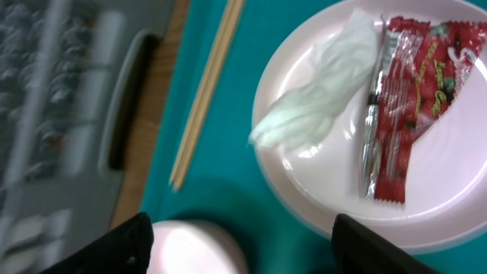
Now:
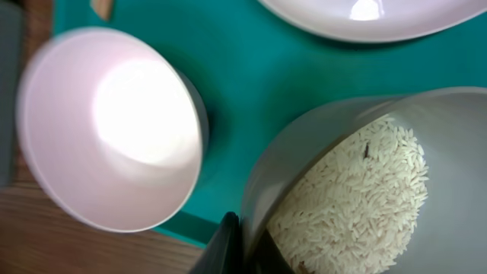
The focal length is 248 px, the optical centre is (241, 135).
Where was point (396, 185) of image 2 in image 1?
out of view
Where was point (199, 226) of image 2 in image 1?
out of view
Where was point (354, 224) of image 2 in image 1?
out of view
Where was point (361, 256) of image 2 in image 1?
out of view
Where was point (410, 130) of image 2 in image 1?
out of view
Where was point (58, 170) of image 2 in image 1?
out of view
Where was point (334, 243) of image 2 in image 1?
out of view
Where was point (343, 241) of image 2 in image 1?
out of view
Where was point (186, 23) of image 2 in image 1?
[241, 200]
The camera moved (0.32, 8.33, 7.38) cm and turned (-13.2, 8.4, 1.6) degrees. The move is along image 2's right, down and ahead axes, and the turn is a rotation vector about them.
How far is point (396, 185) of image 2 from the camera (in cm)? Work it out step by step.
Match in image 1: out of view, so can't triangulate
Depth by eye ≈ 12.6 cm
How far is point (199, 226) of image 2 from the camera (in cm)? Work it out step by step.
Match in image 1: out of view, so can't triangulate
Depth by eye ≈ 19.2 cm
